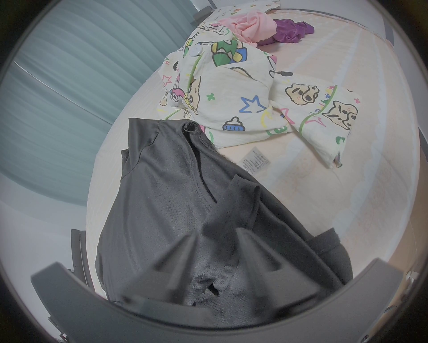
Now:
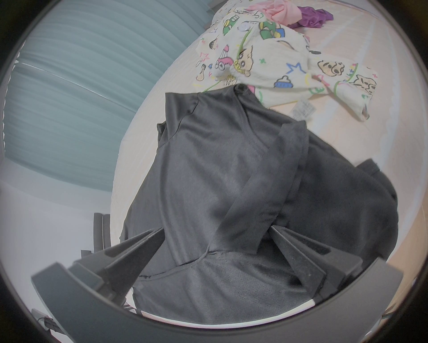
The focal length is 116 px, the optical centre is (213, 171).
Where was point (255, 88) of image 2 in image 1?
[205, 127]
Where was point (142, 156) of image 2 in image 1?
[111, 180]
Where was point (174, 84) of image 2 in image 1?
[146, 103]
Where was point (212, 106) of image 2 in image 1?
[170, 138]
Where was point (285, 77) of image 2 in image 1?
[236, 119]
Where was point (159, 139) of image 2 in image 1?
[123, 167]
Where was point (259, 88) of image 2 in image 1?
[208, 128]
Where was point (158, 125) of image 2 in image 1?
[123, 151]
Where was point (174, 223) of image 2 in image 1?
[136, 260]
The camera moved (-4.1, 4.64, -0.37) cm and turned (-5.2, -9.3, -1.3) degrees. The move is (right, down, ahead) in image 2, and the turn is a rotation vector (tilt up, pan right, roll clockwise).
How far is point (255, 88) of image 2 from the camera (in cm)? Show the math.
Match in image 1: (205, 127)
Lens distortion: too large to triangulate
Depth ≈ 12.3 cm
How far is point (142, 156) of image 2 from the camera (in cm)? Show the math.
Match in image 1: (111, 180)
Lens distortion: too large to triangulate
Depth ≈ 38.0 cm
